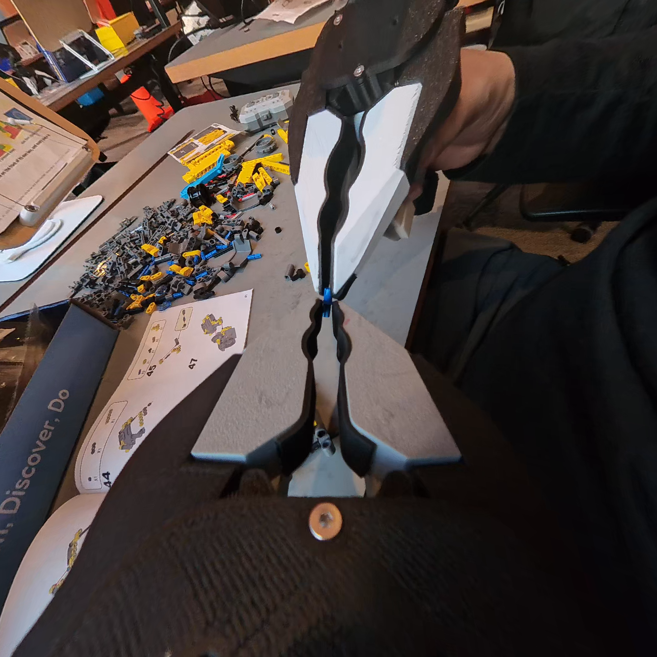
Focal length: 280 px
Distance of point (380, 211) from the lens (metres)? Leave out the unit.
0.129
Distance of point (127, 0) from the lens (metres)? Leave out the unit.
2.799
Distance of point (287, 224) from the lens (metres)? Leave out the unit.
0.340
Distance of point (383, 450) from the lens (metres)? Leave out the unit.
0.066
